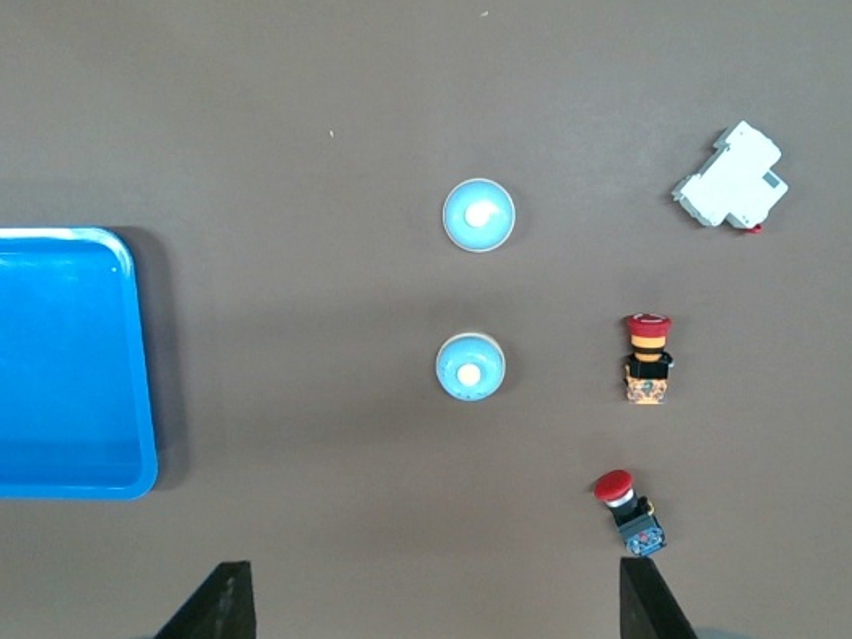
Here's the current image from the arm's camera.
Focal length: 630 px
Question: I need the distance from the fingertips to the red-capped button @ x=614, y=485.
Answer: 45 centimetres

